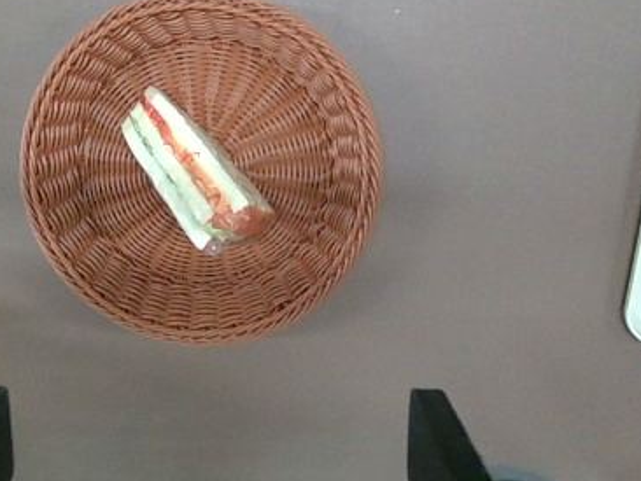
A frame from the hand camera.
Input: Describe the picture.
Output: A wrapped sandwich lies in a round brown woven basket on a grey surface, with dark gripper parts at the bottom edge and a white object partly visible at the right.
Input: the depth at point column 626, row 453 in cm? Round it. Number only.
Output: 70
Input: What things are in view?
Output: There is a round woven basket, a sandwich, a grey surface, dark gripper fingers, part of a white object at the right edge and a bit of something bluish at the bottom.
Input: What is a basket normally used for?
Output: It is used for holding or carrying things.
